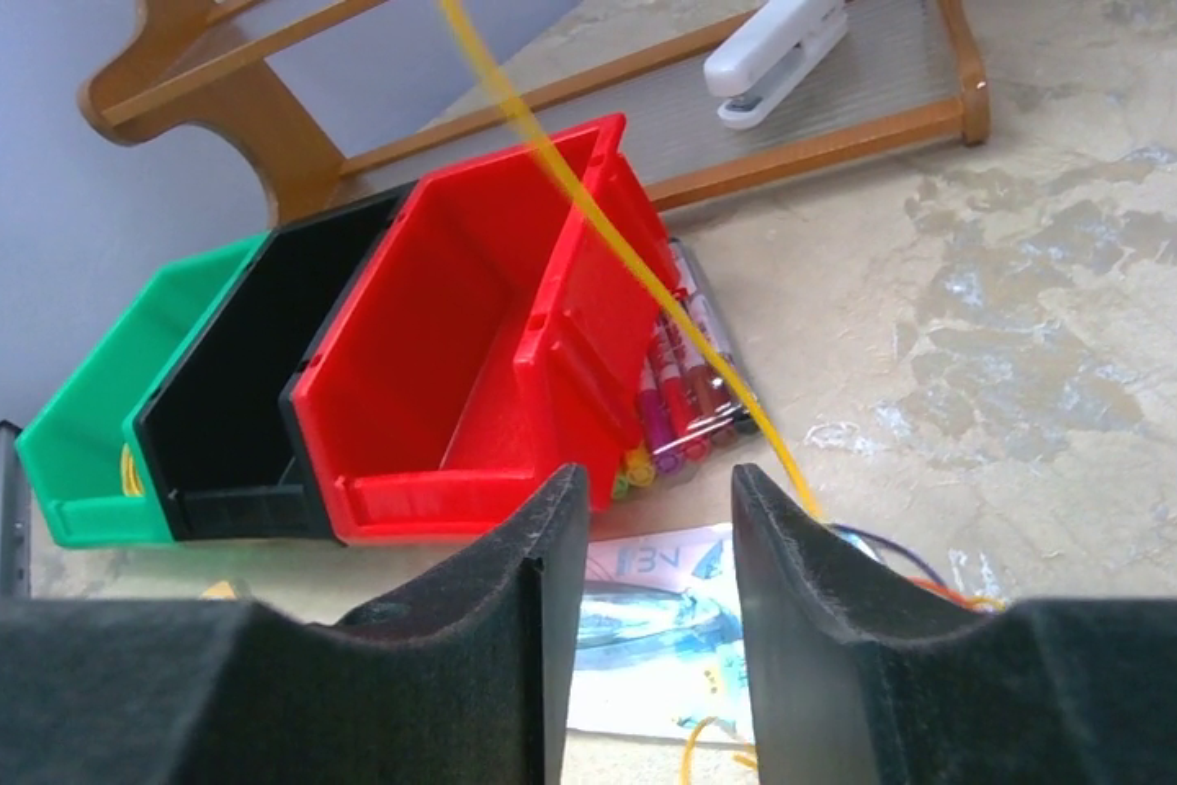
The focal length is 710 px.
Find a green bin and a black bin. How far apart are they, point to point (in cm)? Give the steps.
Green bin: pixel (77, 434), depth ~ 41.1 cm
Black bin: pixel (201, 445), depth ~ 35.7 cm
Difference across the image ~ 10.9 cm
Depth difference = 41.1 - 35.7 = 5.4 cm
Total distance = sqrt(difference across the image**2 + depth difference**2) = sqrt(10.9**2 + 5.4**2) = 12.2 cm
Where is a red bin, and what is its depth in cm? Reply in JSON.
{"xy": [466, 388], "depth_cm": 36.0}
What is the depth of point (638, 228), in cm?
30.2
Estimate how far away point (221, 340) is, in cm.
37.1
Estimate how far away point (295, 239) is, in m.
0.408
